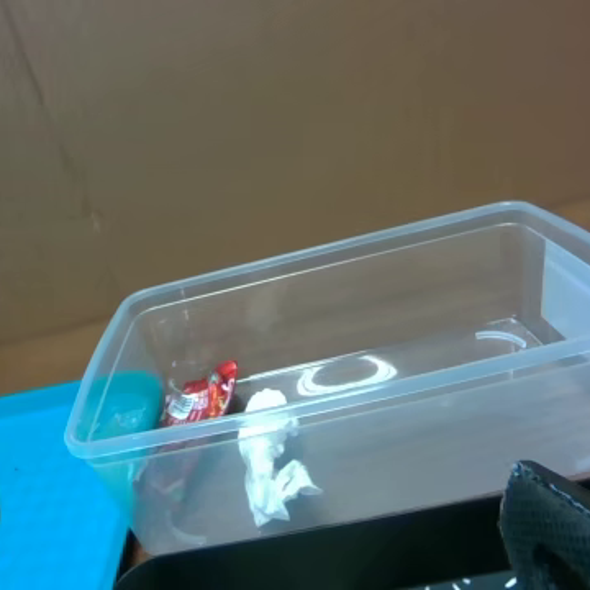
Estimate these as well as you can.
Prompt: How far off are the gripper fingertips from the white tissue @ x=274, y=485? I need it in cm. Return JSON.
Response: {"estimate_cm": 20.6}

